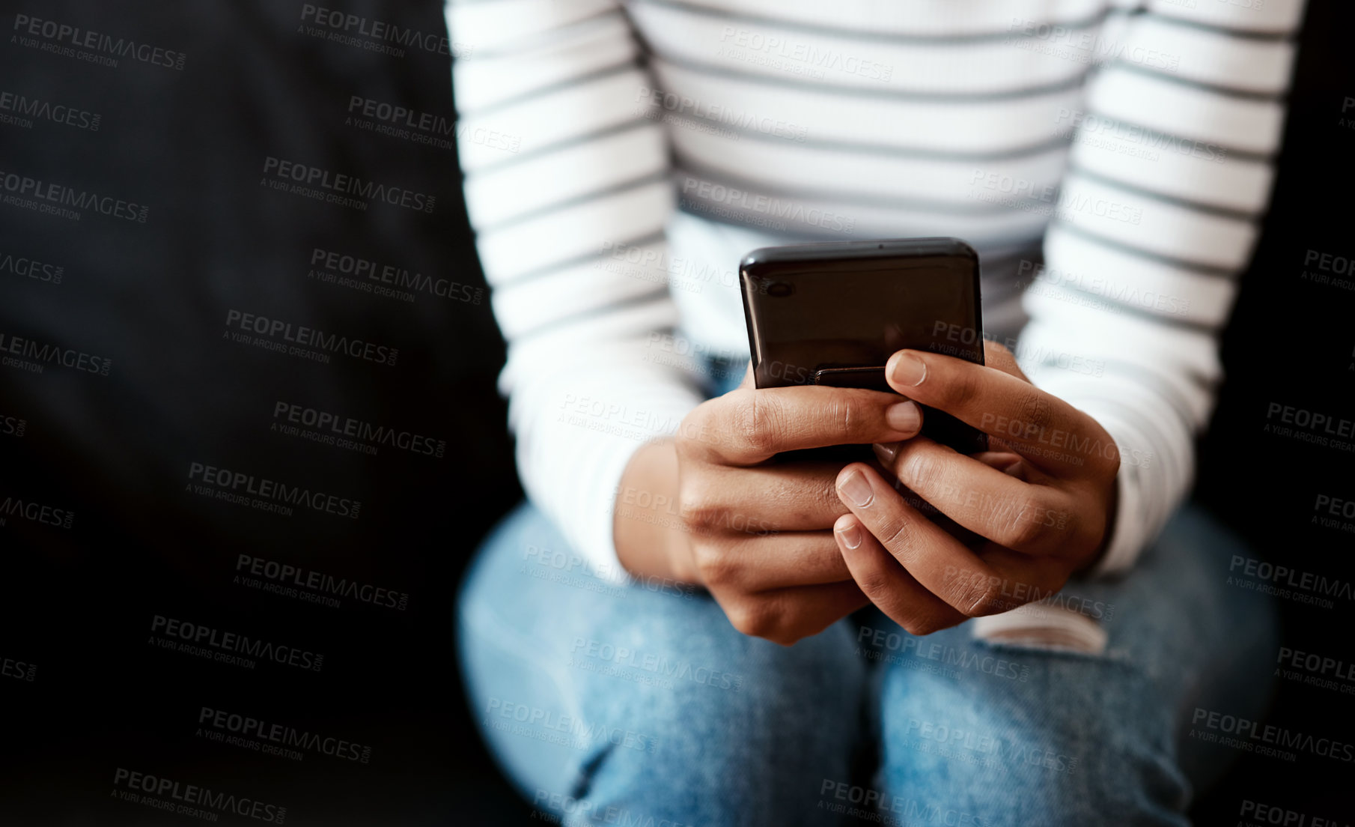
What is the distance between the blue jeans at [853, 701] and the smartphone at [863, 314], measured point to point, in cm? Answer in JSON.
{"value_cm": 16.5}
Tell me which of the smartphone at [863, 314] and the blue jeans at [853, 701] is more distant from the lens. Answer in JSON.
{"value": "blue jeans"}
